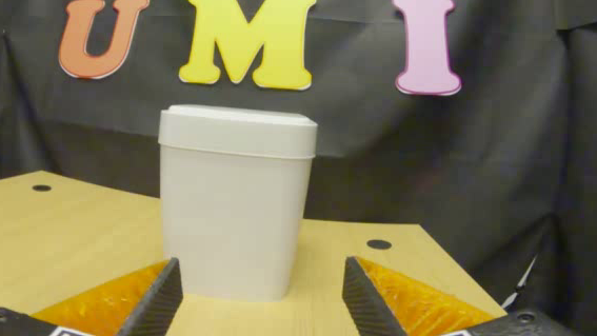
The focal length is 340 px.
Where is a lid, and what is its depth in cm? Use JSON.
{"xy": [201, 127], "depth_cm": 38.9}
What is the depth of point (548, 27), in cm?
64.6
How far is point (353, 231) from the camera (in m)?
0.711
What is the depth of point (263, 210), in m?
0.396
